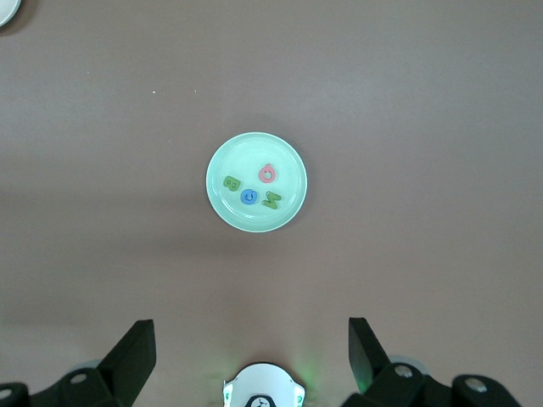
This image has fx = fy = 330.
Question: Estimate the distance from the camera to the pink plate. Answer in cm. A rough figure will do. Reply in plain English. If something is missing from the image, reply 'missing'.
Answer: missing

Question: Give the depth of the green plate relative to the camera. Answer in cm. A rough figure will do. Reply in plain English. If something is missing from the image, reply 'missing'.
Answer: The distance from the camera to the green plate is 67 cm.

